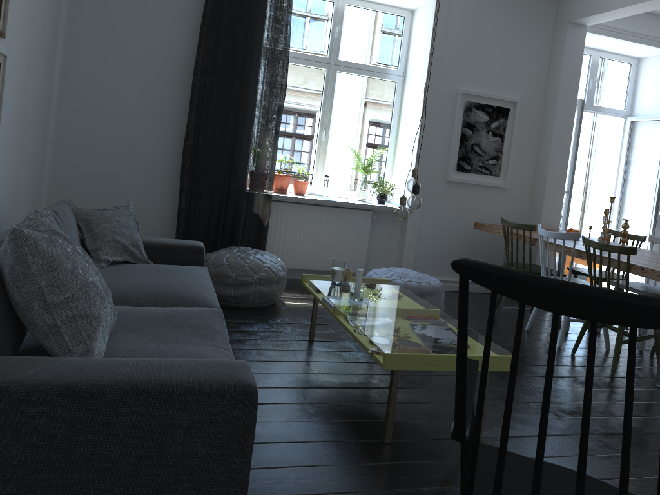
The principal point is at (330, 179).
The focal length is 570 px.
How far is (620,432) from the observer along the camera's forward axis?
2.73m

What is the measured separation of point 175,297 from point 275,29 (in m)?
2.78

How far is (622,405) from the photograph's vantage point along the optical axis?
10.2ft

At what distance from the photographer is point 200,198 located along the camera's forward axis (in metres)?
4.67

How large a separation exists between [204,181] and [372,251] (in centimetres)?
176

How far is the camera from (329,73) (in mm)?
5587

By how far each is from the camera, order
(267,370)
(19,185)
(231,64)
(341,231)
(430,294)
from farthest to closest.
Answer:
(341,231) > (231,64) > (430,294) > (19,185) > (267,370)

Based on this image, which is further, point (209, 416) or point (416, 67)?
point (416, 67)

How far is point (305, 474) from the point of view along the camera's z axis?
6.70ft

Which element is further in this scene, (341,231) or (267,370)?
(341,231)

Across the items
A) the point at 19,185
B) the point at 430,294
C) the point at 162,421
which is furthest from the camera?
the point at 430,294

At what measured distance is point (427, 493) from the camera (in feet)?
6.60

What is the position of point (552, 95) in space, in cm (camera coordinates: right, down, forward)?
(221, -84, 565)

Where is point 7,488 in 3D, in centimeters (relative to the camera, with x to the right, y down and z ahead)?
(-80, 77, 141)

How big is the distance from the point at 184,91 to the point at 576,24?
12.5 feet

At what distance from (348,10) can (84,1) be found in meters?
2.42

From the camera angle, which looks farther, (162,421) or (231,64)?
(231,64)

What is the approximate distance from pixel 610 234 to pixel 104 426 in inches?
168

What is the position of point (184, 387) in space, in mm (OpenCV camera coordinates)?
(-390, 558, 1524)

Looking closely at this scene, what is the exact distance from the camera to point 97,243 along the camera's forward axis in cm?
318

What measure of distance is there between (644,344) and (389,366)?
295cm

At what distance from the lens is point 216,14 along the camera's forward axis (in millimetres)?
4648

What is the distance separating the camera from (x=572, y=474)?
148 cm
